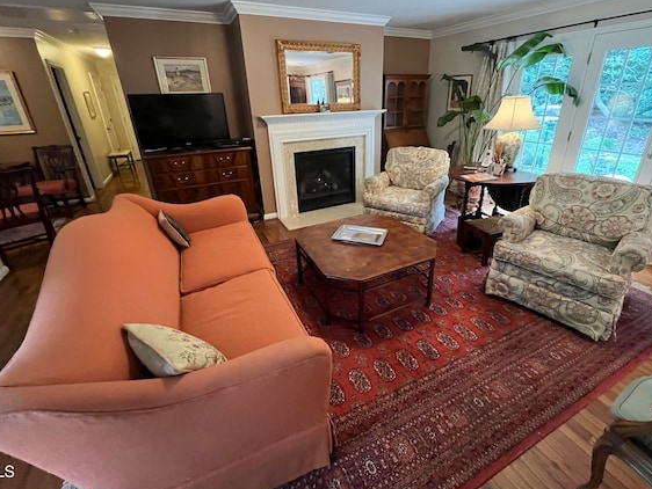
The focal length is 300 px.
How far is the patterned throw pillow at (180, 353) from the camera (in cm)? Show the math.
Edge pixels: (130, 350), (225, 355)
Real span ≈ 29.8 cm
Span in pixels = √((225 - 130)² + (355 - 350)²) = 95 px
Depth = focal length · real span / span in pixels = 300 · 29.8 / 95 = 94.1 cm
